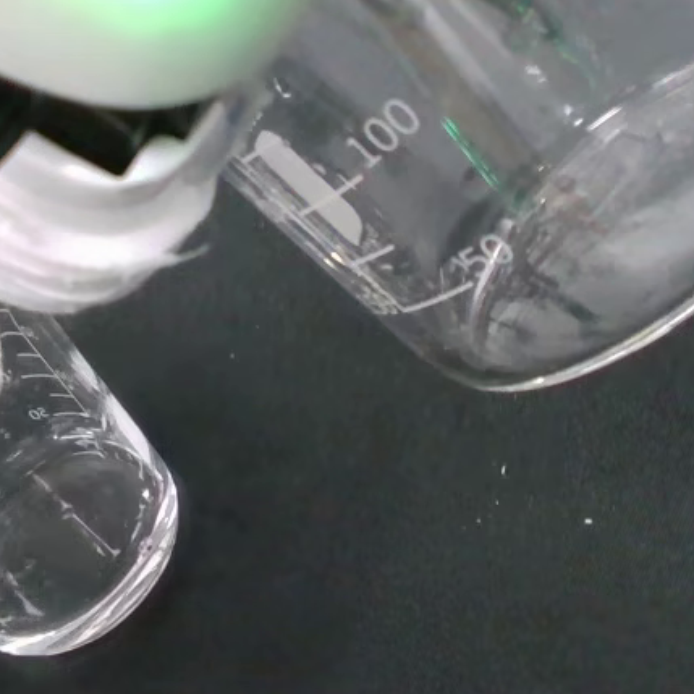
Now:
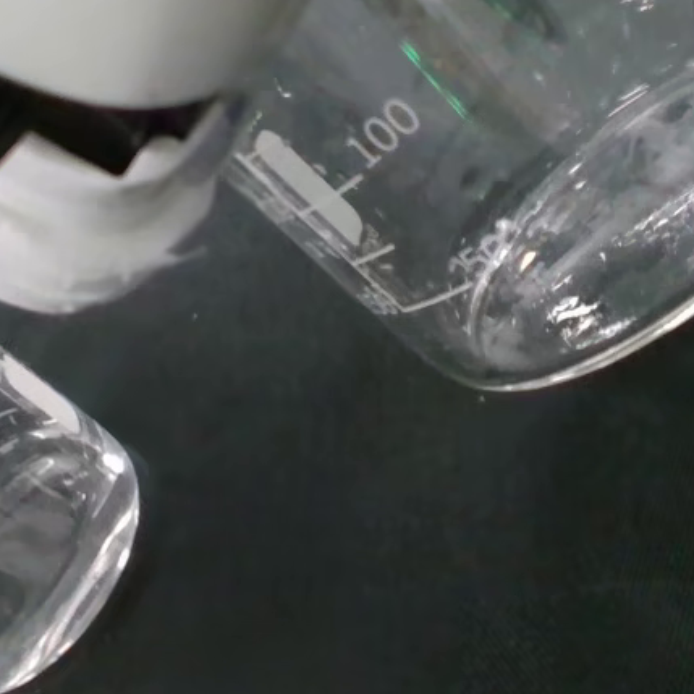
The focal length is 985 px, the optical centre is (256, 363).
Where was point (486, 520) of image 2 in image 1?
[471, 621]
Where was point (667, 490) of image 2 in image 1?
[607, 638]
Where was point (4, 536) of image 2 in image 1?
[83, 542]
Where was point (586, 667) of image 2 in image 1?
out of view
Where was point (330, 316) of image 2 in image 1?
[357, 401]
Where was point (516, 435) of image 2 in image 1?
[502, 560]
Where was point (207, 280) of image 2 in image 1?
[244, 324]
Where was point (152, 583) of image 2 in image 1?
[187, 595]
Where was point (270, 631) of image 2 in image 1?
[291, 664]
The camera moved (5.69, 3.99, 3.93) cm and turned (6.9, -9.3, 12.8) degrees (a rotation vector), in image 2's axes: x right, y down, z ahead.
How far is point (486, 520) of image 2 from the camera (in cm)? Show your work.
In image 1: (471, 621)
Lens distortion: small
Without the rotation = (471, 621) rotated by (-6.9, 9.3, -12.8) degrees = (729, 691)
Shift in x = 729 - 486 = 243 px
Pixels from centre = 729 - 256 = 473 px
Depth = (focal length * move right - pixels from centre * move ahead) / shift = (985 * 5.69 - 473 * 3.93) / 243 = (5604.65 - 1858.89) / 243 = 3745.76 / 243 = 15.4 cm
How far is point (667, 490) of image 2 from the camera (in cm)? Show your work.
In image 1: (607, 638)
Lens distortion: small
Without the rotation = (607, 638) rotated by (-6.9, 9.3, -12.8) degrees = (893, 683)
Shift in x = 893 - 667 = 226 px
Pixels from centre = 893 - 256 = 637 px
Depth = (focal length * move right - pixels from centre * move ahead) / shift = (985 * 5.69 - 637 * 3.93) / 226 = (5604.65 - 2503.41) / 226 = 3101.24 / 226 = 13.7 cm
